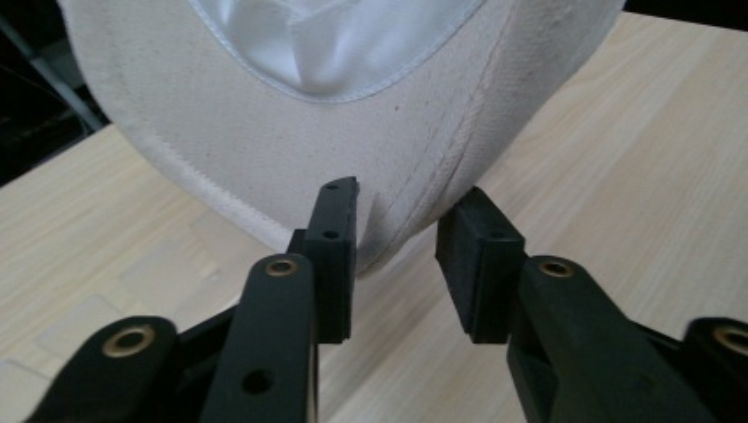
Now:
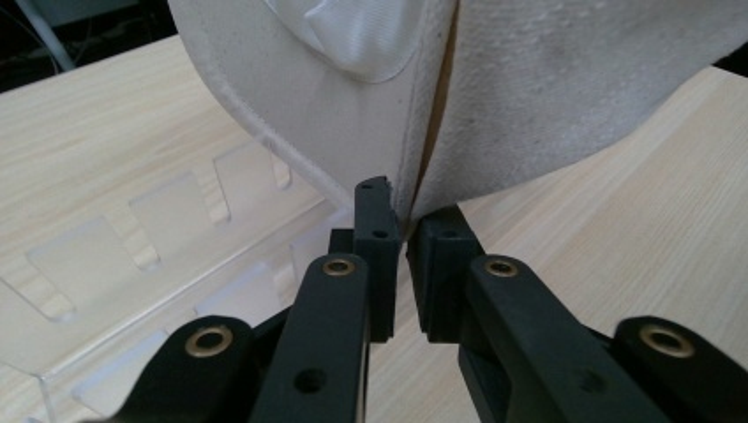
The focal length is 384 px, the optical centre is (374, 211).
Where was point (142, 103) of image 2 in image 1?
[142, 163]
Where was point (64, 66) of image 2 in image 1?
[90, 123]
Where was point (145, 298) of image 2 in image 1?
hidden
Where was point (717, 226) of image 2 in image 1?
[711, 204]
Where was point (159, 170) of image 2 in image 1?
[162, 227]
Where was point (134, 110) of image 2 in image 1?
[136, 171]
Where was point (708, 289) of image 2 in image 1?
[703, 276]
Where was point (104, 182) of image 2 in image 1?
[115, 247]
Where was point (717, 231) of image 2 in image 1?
[711, 210]
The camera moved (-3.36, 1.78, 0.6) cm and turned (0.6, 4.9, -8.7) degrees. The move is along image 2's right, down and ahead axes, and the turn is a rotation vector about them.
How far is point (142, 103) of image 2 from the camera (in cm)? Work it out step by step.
Match in image 1: (142, 163)
Lens distortion: small
Without the rotation = (142, 163) rotated by (-0.6, -4.9, 8.7) degrees = (106, 125)
Disparity in x = 106 - 142 = -36 px
Pixels from centre = 106 - 374 = -268 px
Depth = (focal length * move right - pixels from centre * move ahead) / disparity = (384 * (-3.36) - (-268) * 0.6) / (-36) = (-1290.24 - (-160.8)) / (-36) = -1129.44 / (-36) = 31.4 cm
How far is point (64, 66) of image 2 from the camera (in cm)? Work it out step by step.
Match in image 1: (90, 123)
Lens distortion: small
Without the rotation = (90, 123) rotated by (-0.6, -4.9, 8.7) degrees = (55, 74)
Disparity in x = 55 - 64 = -9 px, too small to triangulate
Depth: about 119.8 cm
